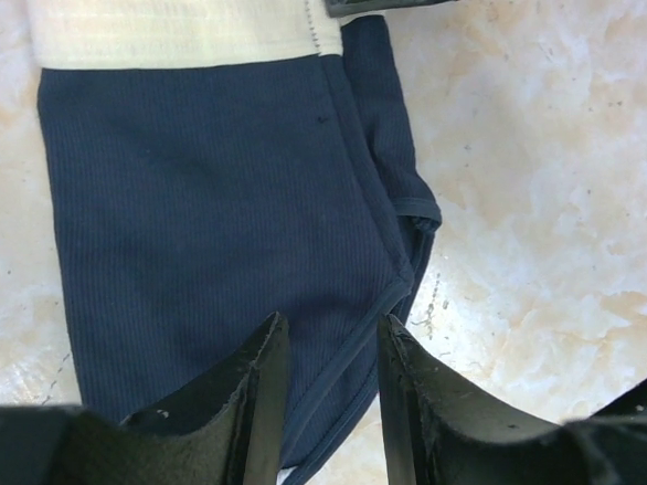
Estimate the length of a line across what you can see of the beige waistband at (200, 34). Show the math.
Real size ≈ 12.9 cm
Edges: (32, 34), (339, 34)
Size in pixels = 339 - 32 = 307 px
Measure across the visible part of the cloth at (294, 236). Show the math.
Real size ≈ 16.0 cm
Edges: (61, 268), (439, 217)
Size in pixels = √((439 - 61)² + (268 - 217)²) = 381 px
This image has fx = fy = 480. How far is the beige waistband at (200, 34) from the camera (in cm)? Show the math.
Depth = focal length · real size / size in pixels = 480 · 12.9 / 307 = 20.2 cm
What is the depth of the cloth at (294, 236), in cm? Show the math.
Depth = focal length · real size / size in pixels = 480 · 16.0 / 381 = 20.2 cm
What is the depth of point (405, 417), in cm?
8.6
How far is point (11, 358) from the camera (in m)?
0.197
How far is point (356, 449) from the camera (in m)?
0.228
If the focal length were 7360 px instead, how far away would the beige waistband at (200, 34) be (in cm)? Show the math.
Depth = focal length · real size / size in pixels = 7360 · 12.9 / 307 = 309.3 cm
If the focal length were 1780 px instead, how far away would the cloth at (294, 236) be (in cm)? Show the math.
Depth = focal length · real size / size in pixels = 1780 · 16.0 / 381 = 74.8 cm
